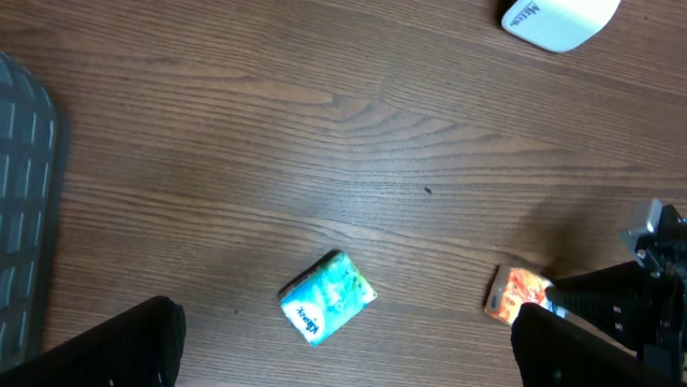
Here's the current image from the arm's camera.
Sorting the image centre and the white barcode scanner at (x=554, y=23) by x descending, which comes first, the centre or the object?
Answer:
the object
If the camera had to dodge the white barcode scanner at (x=554, y=23), which way should it dodge, right or left?
Answer:
left
Treated as a south-up map, would the teal tissue pack at (x=330, y=295) lie to the south of the white barcode scanner at (x=554, y=23)?
Answer:
no
